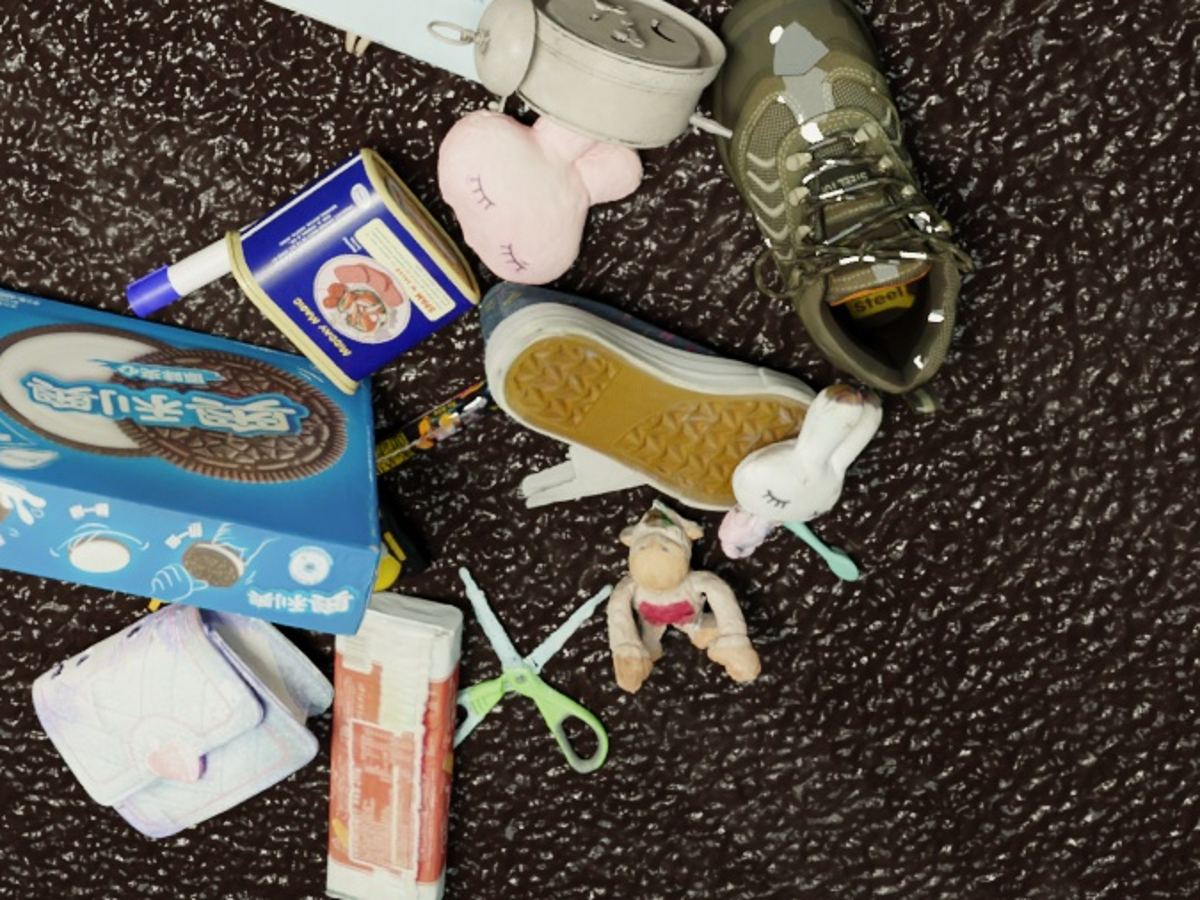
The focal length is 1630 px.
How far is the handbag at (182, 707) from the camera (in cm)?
100.1
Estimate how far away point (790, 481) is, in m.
0.874
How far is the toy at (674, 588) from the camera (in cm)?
96.1
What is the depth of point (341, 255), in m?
0.866
